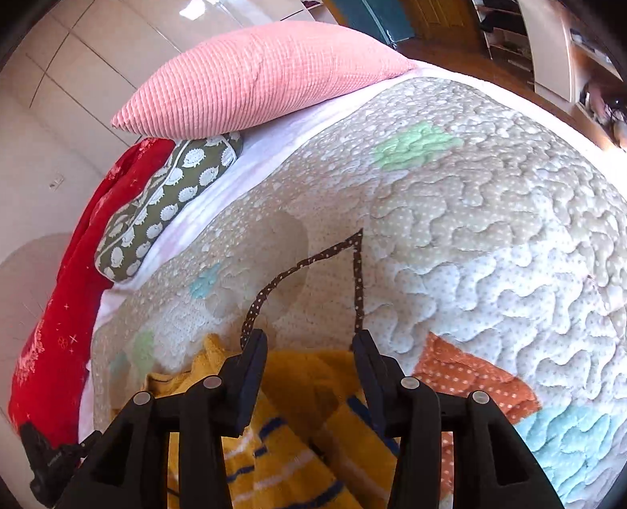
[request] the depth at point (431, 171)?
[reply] Approximately 0.162 m.
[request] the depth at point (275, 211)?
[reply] Approximately 0.245 m.
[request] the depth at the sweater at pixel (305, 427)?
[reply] Approximately 0.103 m.
